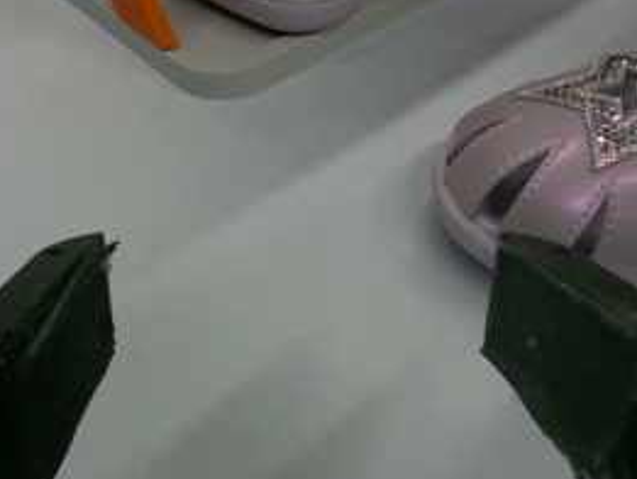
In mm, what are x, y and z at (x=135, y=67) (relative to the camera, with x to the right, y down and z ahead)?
(-79, -75, 220)

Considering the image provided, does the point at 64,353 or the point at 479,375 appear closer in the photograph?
the point at 64,353

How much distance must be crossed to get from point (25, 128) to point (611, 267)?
0.646 ft

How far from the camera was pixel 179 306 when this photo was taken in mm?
146

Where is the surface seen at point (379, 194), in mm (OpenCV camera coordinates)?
(20, -15, 178)

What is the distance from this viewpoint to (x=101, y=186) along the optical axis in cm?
17.4

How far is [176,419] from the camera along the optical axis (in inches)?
4.98

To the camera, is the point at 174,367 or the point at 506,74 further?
the point at 506,74

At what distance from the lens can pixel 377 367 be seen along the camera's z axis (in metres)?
0.139

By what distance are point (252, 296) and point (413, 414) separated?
52 millimetres

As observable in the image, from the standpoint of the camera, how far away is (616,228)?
131mm

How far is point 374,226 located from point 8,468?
125mm

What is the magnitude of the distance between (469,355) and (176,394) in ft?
0.249

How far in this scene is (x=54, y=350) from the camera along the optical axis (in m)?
0.069

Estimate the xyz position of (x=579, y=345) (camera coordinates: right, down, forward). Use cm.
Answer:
(3.5, 1.4, 7.7)

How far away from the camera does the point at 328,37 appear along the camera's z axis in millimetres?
223

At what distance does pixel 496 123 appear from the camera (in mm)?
148

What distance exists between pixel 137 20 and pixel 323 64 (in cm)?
7.9

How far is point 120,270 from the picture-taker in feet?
0.501

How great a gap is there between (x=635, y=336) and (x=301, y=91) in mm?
167

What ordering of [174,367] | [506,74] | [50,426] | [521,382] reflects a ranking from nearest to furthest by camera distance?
[50,426]
[521,382]
[174,367]
[506,74]

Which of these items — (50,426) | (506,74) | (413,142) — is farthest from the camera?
(506,74)

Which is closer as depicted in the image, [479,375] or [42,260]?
[42,260]
